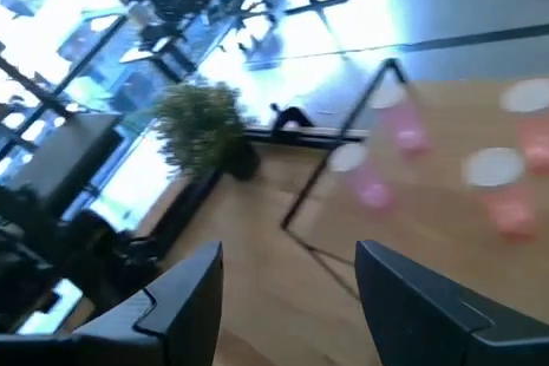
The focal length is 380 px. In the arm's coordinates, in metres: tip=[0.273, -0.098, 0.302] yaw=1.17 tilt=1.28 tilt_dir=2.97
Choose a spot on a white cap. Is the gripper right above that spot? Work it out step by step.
White cap: pixel (533, 95)
Spot straight below the gripper: below the image
Offset right in the image: about 0.105 m
Offset up in the image: about 0.131 m
Image right, in the arm's axes = (cos(yaw), sin(yaw)) = (cos(1.17), sin(1.17)) = (0.390, 0.921)
Image up, in the arm's axes = (-sin(yaw), cos(yaw)) = (-0.921, 0.390)
Move = offset right * image right + offset up * image up = 0.105 * (0.390, 0.921) + 0.131 * (-0.921, 0.390) = (-0.080, 0.148) m
New position = tip + move = (0.273, -0.098) + (-0.080, 0.148) = (0.193, 0.050) m
Distance to move = sqrt((-0.080)^2 + 0.148^2) = 0.168 m
Lined up (within 0.02 m)? 0.168 >= 0.02, so no
